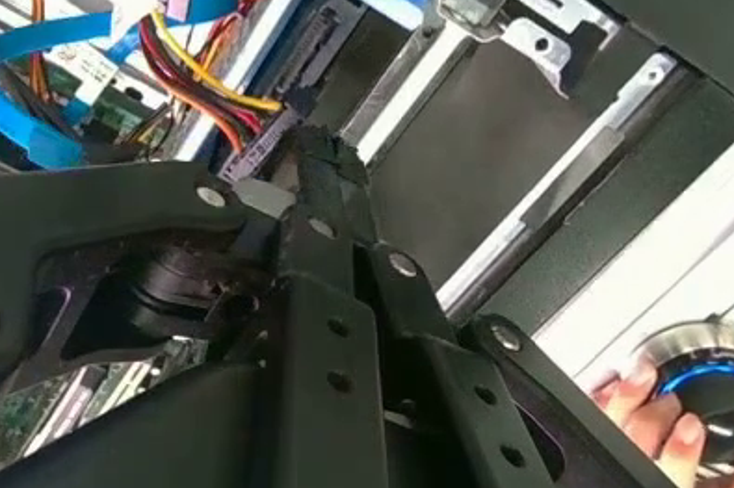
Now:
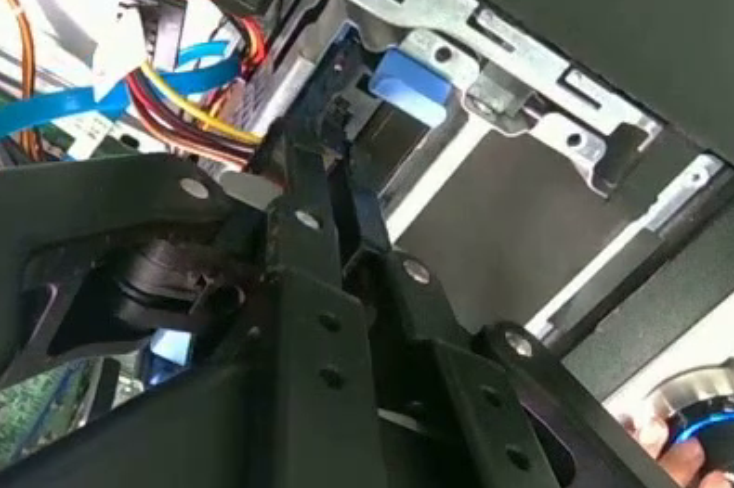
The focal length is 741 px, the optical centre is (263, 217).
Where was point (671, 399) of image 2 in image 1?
[655, 354]
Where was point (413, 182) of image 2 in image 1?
[396, 88]
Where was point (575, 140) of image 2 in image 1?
[542, 45]
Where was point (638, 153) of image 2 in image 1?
[599, 53]
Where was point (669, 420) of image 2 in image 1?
[652, 371]
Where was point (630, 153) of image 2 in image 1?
[592, 54]
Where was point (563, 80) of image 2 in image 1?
out of view
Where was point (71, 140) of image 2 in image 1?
[78, 84]
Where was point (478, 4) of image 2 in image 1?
out of view
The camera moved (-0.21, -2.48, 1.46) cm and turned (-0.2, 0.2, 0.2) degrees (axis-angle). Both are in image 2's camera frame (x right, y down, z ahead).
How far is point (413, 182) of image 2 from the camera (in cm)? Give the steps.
Same point in image 1: (396, 88)
Lens distortion: small
Without the rotation = (396, 88) rotated by (0.2, -0.2, -0.2) degrees = (393, 85)
Shift in y = 85 - 182 = -97 px
Pixels from centre = 85 - 217 = -132 px
Depth = (focal length × move down - pixels from centre × move ahead) / shift = (741 × (-2.48) - (-132) × 1.46) / (-97) = (-1837.68 - (-192.72)) / (-97) = -1644.96 / (-97) = 17.0 cm
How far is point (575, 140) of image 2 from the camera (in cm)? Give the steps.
Same point in image 1: (542, 45)
Lens distortion: small
Without the rotation = (542, 45) rotated by (0.2, -0.2, -0.2) degrees = (539, 42)
Shift in y = 42 - 140 = -98 px
Pixels from centre = 42 - 217 = -175 px
Depth = (focal length × move down - pixels from centre × move ahead) / shift = (741 × (-2.48) - (-175) × 1.46) / (-98) = (-1837.68 - (-255.5)) / (-98) = -1582.18 / (-98) = 16.1 cm
